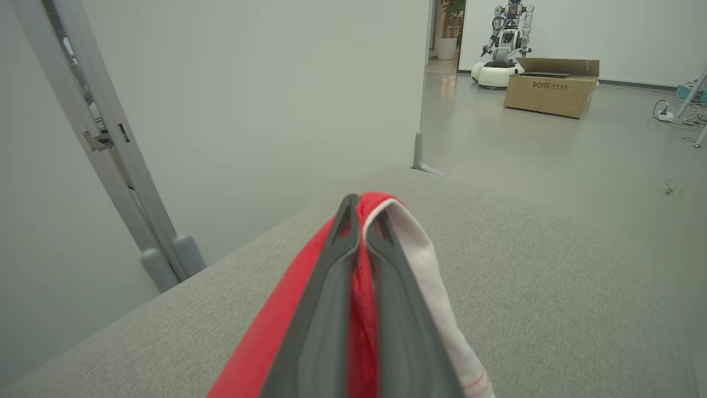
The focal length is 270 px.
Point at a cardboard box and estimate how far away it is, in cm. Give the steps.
Position in the image: (553, 87)
Endpoints: (547, 113), (556, 58)
Apparent size = √((556 − 547)² + (113 − 58)²) = 56 px
Real size ≈ 42.9 cm
Depth = focal length × real size ÷ apparent size = 270 × 42.9 ÷ 56 = 206.8 cm
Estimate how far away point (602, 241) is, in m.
0.38
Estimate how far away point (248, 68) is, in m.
0.61
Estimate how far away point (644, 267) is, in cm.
33.9
